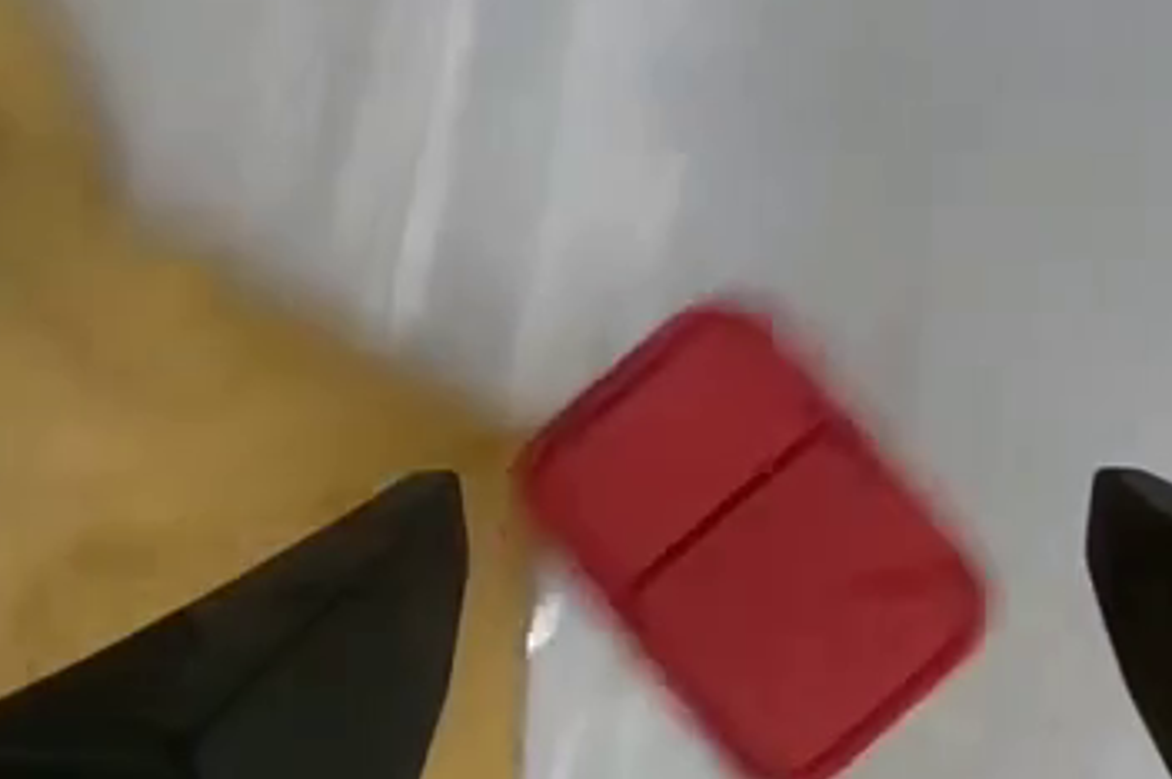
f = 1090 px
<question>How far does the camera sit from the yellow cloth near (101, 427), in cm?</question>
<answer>20.2 cm</answer>
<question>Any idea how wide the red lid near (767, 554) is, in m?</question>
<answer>0.044 m</answer>
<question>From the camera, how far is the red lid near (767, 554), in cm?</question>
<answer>15.8 cm</answer>
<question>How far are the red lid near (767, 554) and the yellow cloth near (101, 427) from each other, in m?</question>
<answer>0.130 m</answer>
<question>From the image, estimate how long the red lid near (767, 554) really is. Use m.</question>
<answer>0.065 m</answer>
